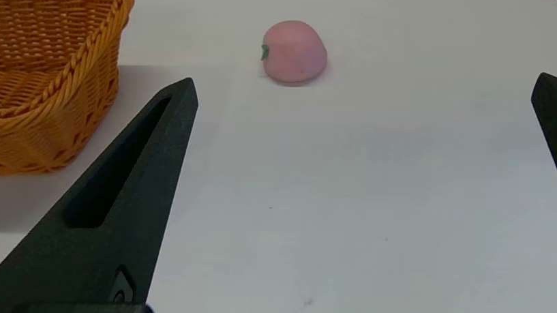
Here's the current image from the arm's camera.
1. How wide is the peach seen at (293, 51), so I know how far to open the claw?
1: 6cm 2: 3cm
1
